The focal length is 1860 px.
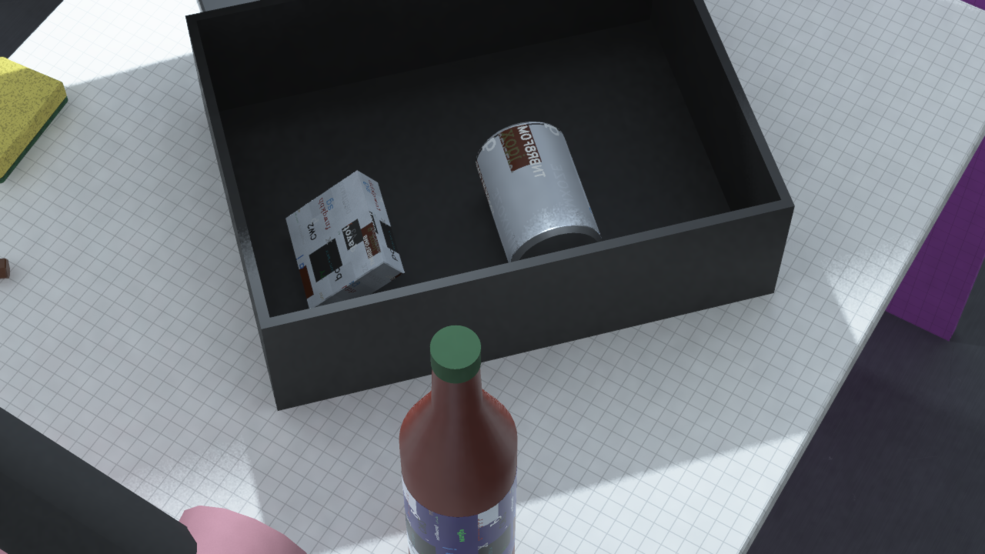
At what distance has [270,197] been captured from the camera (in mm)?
1515

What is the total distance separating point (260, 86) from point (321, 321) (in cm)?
30.5

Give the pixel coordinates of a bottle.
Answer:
[459,457]

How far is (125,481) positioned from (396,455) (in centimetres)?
20.2

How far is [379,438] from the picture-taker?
1399 millimetres

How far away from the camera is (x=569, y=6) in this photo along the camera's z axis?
61.95 inches

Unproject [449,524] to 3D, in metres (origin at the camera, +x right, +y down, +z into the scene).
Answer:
(-0.028, 0.161, 1.209)

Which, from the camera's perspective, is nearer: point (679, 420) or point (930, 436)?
point (679, 420)

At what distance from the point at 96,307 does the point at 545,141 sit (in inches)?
14.79

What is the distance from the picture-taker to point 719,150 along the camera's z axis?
1.499 meters

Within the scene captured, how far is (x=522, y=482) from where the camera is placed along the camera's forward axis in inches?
54.29

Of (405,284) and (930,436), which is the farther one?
(930,436)

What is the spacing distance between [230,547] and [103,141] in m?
0.553

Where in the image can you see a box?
(344,242)

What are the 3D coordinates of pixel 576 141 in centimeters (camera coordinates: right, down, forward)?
(7.0, -11.3, 154.6)

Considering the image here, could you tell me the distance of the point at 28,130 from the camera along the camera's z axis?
1.529 metres

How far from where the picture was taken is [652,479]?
1.380m

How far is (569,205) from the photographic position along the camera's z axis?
1.419 metres
